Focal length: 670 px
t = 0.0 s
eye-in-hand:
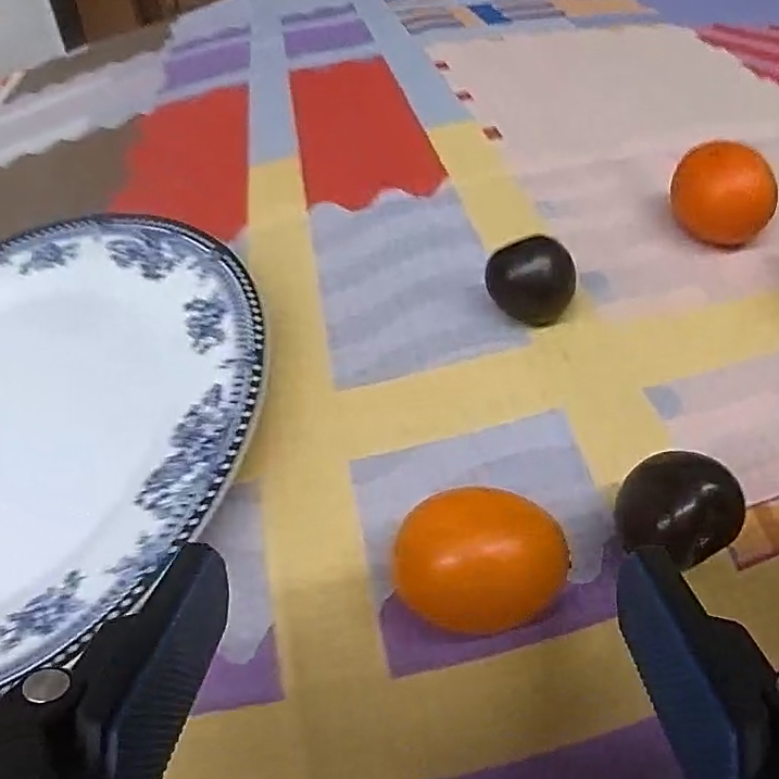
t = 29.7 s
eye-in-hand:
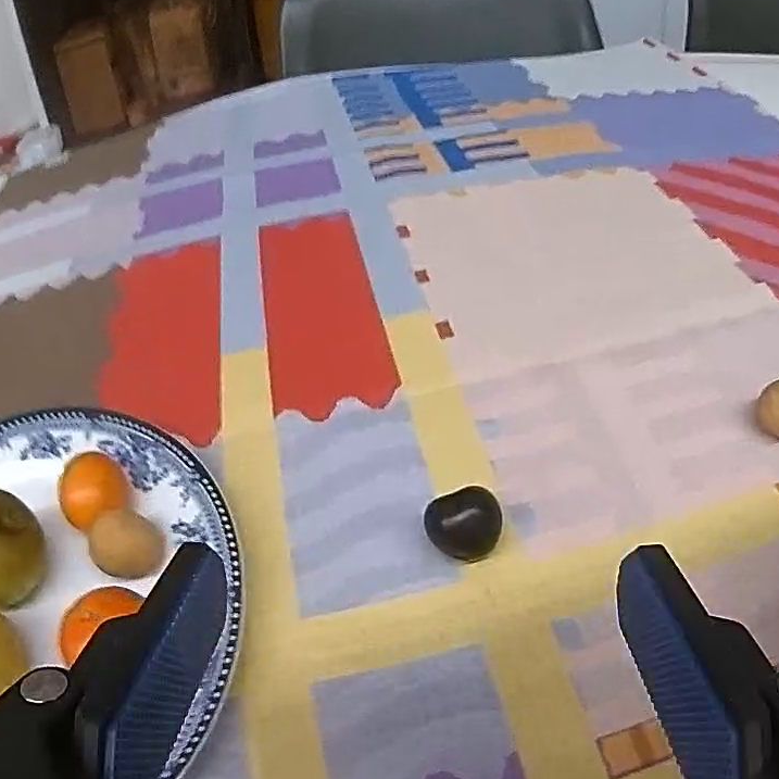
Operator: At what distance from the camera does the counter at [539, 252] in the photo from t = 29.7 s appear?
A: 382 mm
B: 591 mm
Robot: A
